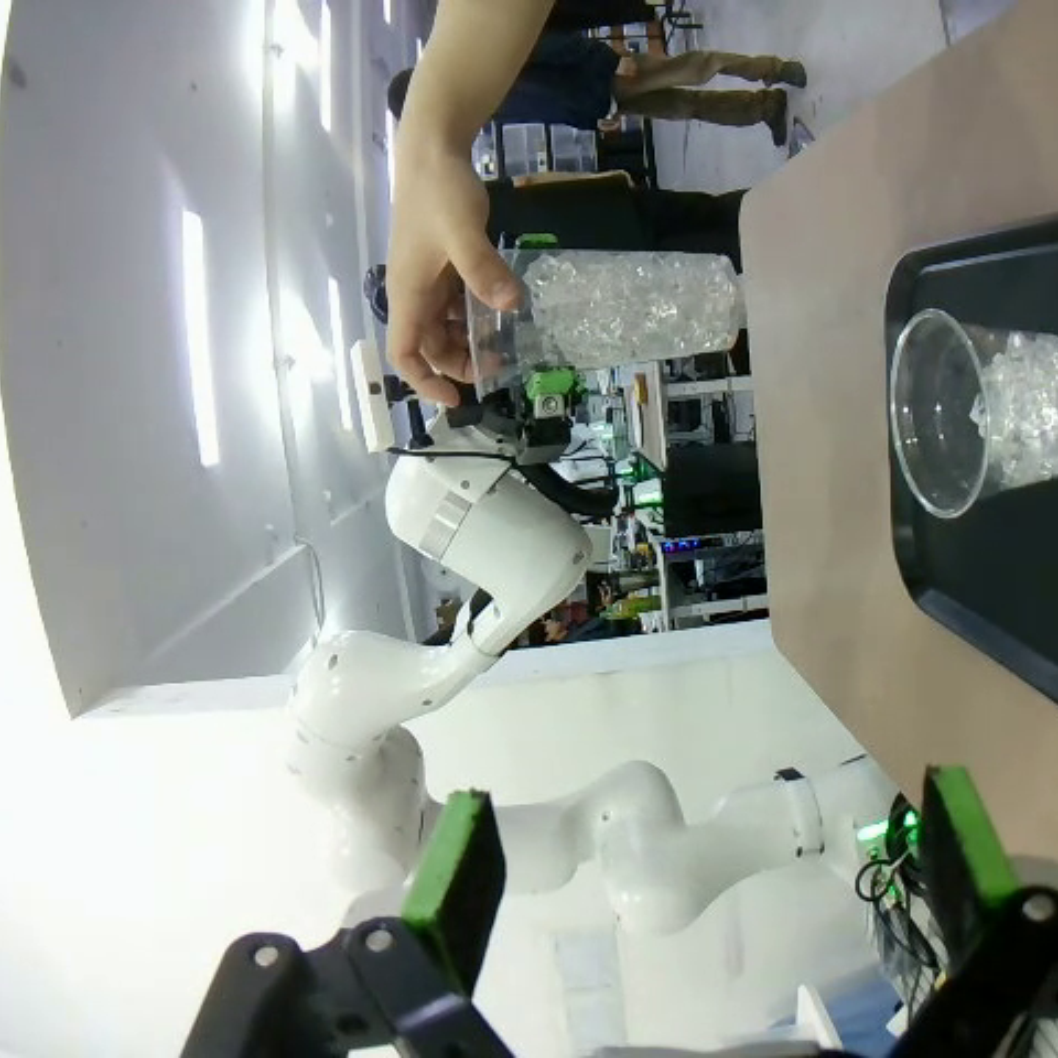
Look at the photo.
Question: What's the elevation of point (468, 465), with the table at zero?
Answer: Roughly 33.2 centimeters.

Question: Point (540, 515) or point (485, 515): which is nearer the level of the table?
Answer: Point (540, 515).

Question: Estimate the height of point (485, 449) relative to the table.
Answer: Roughly 31.8 centimeters.

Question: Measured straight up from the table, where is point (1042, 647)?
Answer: Roughly 0.0 centimeters.

